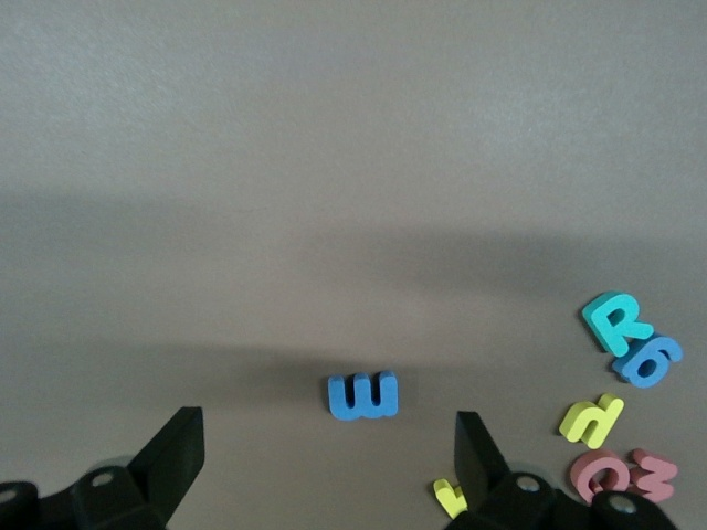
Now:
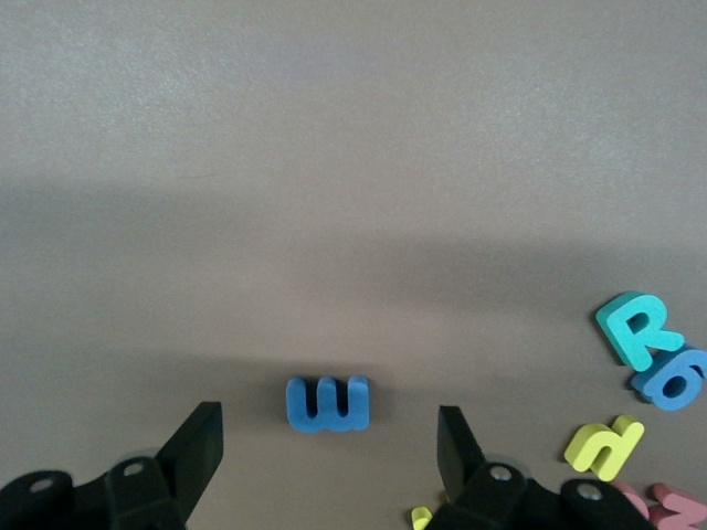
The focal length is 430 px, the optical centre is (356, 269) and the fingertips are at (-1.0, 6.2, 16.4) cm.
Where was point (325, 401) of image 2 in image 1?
[361, 394]
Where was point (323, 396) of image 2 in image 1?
[359, 390]
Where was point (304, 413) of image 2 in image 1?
[344, 404]
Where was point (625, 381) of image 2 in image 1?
[607, 365]
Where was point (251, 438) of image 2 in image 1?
[294, 426]
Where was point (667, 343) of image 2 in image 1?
[640, 333]
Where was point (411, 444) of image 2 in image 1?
[432, 426]
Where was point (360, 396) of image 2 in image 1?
[391, 389]
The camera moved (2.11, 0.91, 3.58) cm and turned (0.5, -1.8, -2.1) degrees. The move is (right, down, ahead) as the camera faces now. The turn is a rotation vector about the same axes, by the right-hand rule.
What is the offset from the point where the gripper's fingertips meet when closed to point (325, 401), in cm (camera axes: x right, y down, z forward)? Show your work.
In image 1: (361, 394)
Lens distortion: small
Corrected for the turn = (361, 394) rotated by (-0.5, 1.8, 2.1) degrees = (370, 399)
Parallax in x = 370 − 325 = 45 px
Pixels from centre = 370 − 356 = 14 px
Depth = (focal length × move right − pixels from centre × move ahead) ÷ parallax = (430 × 2.11 − 14 × 3.58) ÷ 45 = (907.3 − 50.12) ÷ 45 = 857.18 ÷ 45 = 19.0 cm
Right of the camera = (x − centre x) × depth ÷ focal length = (325 − 356) × 19.0 ÷ 430 = -1.4 cm
Down from the camera = (y − centre y) × depth ÷ focal length = (401 − 269) × 19.0 ÷ 430 = 5.8 cm
From the fingertips = (right, down, depth) − fingertips = (-1.4, 5.8, 19.0) − (-1.0, 6.2, 16.4) = (-0.4, -0.4, 2.6) cm
Between the fingers? no
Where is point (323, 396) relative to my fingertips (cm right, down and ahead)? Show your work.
In image 1: (359, 390)
Lens distortion: small
Corrected for the turn = (359, 390) rotated by (-0.5, 1.8, 2.1) degrees = (368, 394)
Parallax in x = 368 − 323 = 45 px
Pixels from centre = 368 − 356 = 12 px
Depth = (focal length × move right − pixels from centre × move ahead) ÷ parallax = (430 × 2.11 − 12 × 3.58) ÷ 45 = (907.3 − 42.96) ÷ 45 = 864.34 ÷ 45 = 19.2 cm
Right of the camera = (x − centre x) × depth ÷ focal length = (323 − 356) × 19.2 ÷ 430 = -1.5 cm
Down from the camera = (y − centre y) × depth ÷ focal length = (396 − 269) × 19.2 ÷ 430 = 5.7 cm
From the fingertips = (right, down, depth) − fingertips = (-1.5, 5.7, 19.2) − (-1.0, 6.2, 16.4) = (-0.5, -0.5, 2.8) cm
Between the fingers? no
